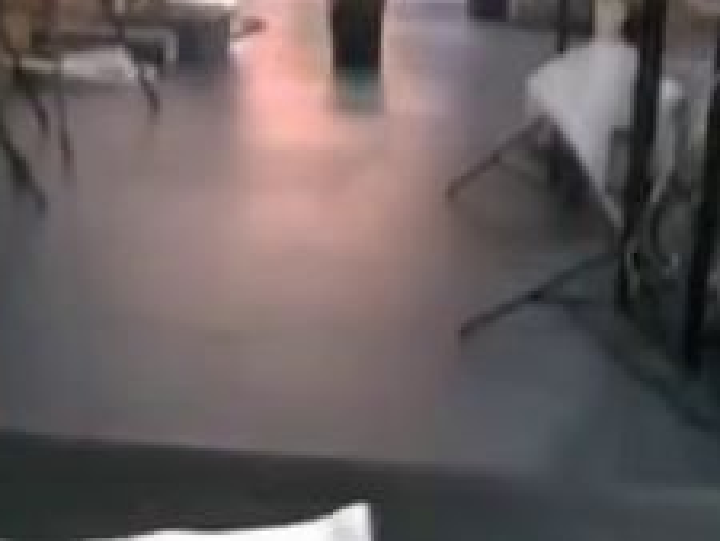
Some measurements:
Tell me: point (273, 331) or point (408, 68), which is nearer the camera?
For point (273, 331) versus point (408, 68), closer to the camera is point (273, 331).
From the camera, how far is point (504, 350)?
The camera sees point (504, 350) at a depth of 7.7 feet.
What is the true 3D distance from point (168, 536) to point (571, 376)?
Between point (168, 536) and point (571, 376), the distance is 6.1 feet.
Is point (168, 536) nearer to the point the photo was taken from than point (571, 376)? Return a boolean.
true
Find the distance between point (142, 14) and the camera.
Along the camera's viewing axis, point (142, 14) is 17.5 feet out.
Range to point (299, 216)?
From the viewpoint of this photo, point (299, 216) is 10.5 feet away.
